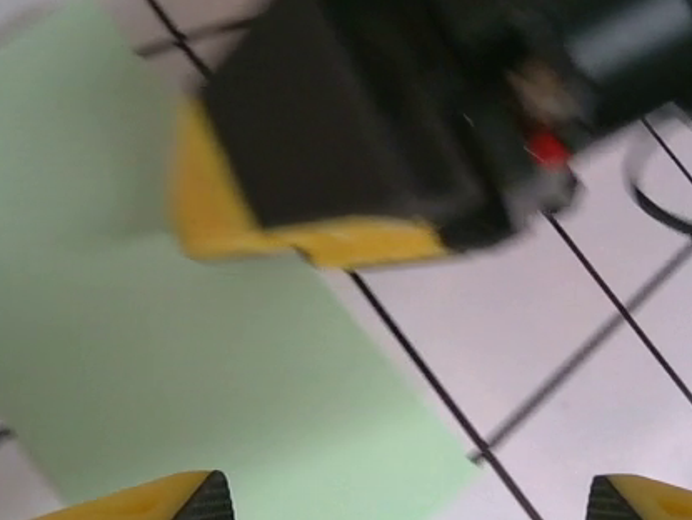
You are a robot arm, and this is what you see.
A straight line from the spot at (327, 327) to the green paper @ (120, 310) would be 7.0 centimeters long.
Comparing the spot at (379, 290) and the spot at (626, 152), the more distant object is the spot at (626, 152).
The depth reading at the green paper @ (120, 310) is 22.2 centimeters.
